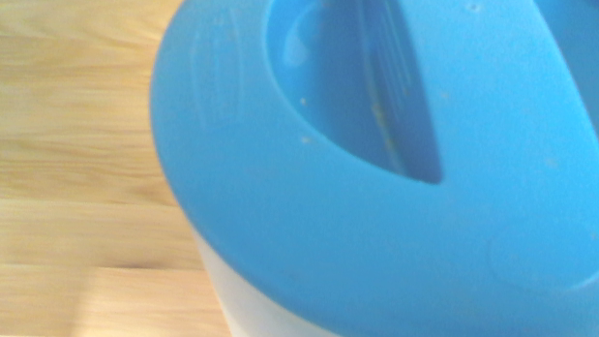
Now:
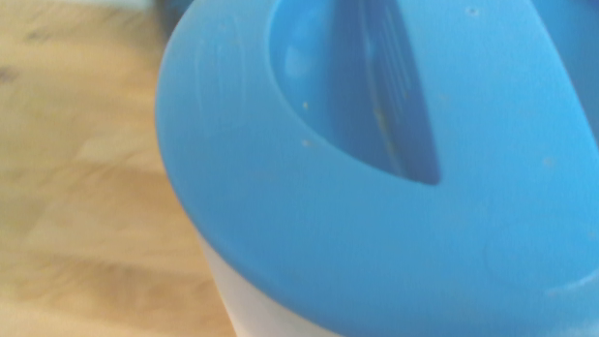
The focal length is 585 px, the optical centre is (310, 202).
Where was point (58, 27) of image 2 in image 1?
out of view
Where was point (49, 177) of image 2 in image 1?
out of view
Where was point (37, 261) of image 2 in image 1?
out of view
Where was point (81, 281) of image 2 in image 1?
out of view
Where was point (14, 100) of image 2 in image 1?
out of view
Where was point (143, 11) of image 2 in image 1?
out of view
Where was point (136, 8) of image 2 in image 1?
out of view
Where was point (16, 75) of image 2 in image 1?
out of view
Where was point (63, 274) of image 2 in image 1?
out of view
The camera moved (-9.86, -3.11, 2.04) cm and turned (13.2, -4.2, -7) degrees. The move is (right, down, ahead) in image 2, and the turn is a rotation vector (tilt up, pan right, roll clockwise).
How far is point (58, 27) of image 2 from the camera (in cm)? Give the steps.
Same point in image 1: out of view, so can't triangulate
Depth by eye ≈ 64.6 cm
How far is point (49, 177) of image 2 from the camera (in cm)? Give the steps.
Same point in image 1: out of view, so can't triangulate
Depth by eye ≈ 50.7 cm
